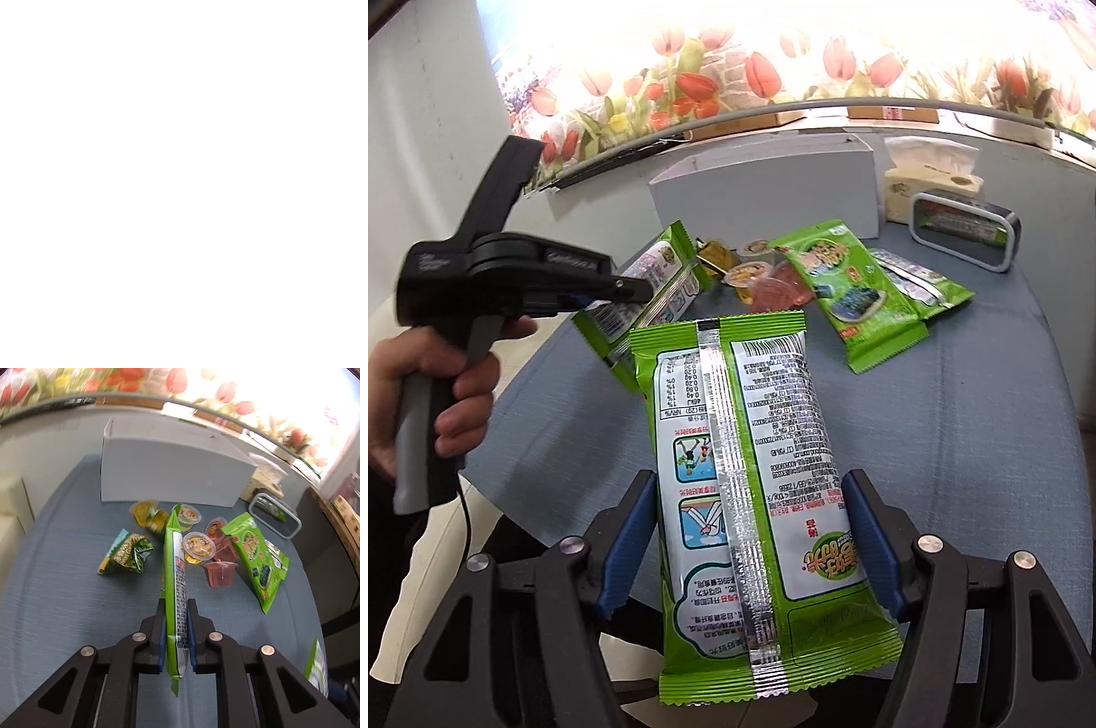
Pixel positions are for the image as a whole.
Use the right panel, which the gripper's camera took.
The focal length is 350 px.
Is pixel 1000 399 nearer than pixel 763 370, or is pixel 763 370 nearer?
pixel 763 370

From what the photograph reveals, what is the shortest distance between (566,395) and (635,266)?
0.15m

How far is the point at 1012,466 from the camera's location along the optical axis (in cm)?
15.9

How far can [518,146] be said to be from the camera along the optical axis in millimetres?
142

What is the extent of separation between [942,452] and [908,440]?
24 millimetres

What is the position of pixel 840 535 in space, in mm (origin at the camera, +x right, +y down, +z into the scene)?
(33, 52, 93)

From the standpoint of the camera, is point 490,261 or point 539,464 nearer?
point 490,261

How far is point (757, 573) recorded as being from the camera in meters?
0.09

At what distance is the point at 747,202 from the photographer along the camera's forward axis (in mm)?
402

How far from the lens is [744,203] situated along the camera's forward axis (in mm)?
405

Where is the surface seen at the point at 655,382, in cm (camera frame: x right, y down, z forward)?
(-3.0, 0.7, 13.3)

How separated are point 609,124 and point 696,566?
84.8 cm

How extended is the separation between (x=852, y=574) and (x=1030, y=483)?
0.542 ft

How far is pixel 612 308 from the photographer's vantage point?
0.786 feet

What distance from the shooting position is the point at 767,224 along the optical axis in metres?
0.42

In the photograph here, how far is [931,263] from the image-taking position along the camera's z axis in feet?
1.11

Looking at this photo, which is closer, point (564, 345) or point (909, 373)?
point (909, 373)
